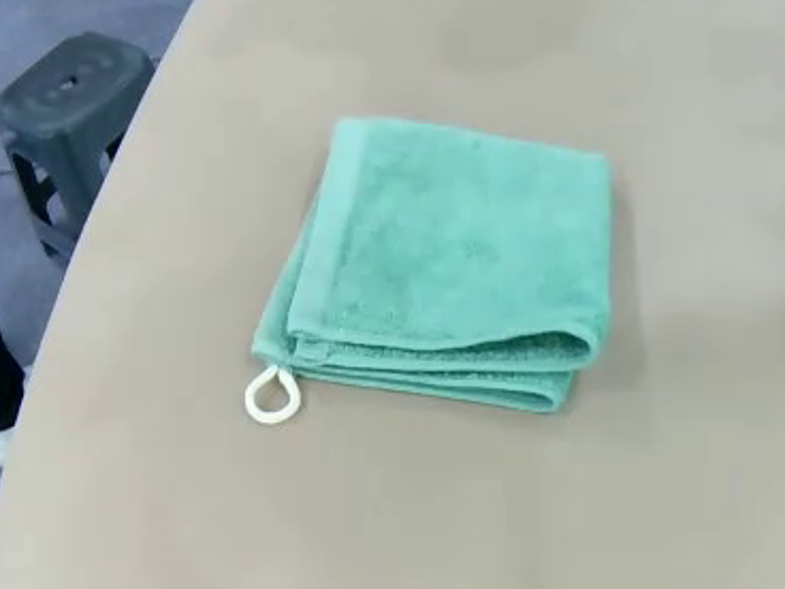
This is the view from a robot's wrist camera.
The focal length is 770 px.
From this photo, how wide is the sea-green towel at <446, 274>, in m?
0.179 meters
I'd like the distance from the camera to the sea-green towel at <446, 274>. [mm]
435 millimeters
